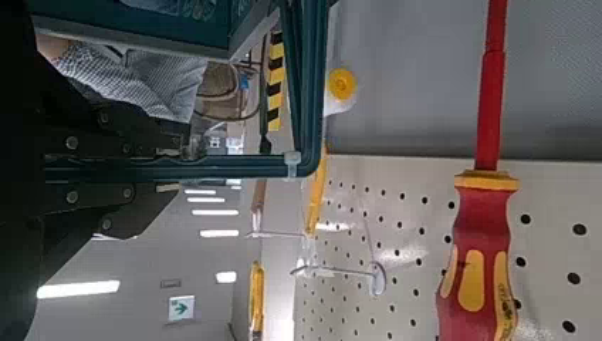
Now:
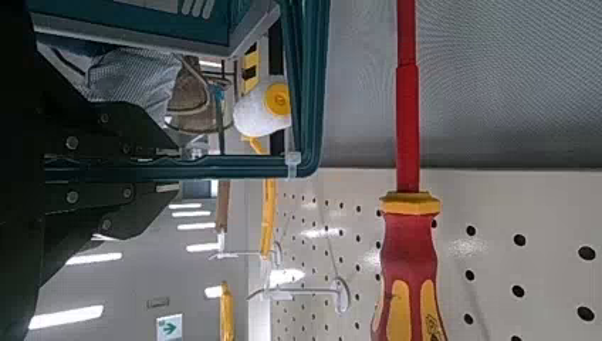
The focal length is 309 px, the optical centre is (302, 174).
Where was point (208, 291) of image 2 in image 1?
[219, 276]
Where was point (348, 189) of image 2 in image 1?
[394, 177]
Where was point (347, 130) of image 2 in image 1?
[390, 120]
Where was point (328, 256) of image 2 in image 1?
[365, 241]
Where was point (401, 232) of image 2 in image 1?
[477, 206]
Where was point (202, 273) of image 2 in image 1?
[214, 258]
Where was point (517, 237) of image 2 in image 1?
[577, 227]
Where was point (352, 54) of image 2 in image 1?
[402, 46]
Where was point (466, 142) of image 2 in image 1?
[521, 136]
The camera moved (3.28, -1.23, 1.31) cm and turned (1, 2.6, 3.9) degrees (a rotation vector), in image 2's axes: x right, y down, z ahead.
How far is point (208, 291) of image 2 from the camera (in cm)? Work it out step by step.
Match in image 1: (219, 276)
Lens distortion: small
Without the rotation = (219, 276) rotated by (-1, -2.6, -3.9) degrees = (211, 289)
Parallax in x = 211 - 208 = 3 px, too small to triangulate
Estimated depth ≈ 330.2 cm
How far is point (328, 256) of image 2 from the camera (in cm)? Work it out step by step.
Match in image 1: (365, 241)
Lens distortion: small
Without the rotation = (365, 241) rotated by (-1, -2.6, -3.9) degrees = (355, 242)
Parallax in x = 355 - 328 = 27 px
Pixels from centre = 355 - 302 = 53 px
Depth = (focal length · move right - pixels from centre · move ahead) / parallax = (309 · 3.28 - 53 · 1.31) / 27 = (1013.52 - 69.43) / 27 = 944.09 / 27 = 35.0 cm
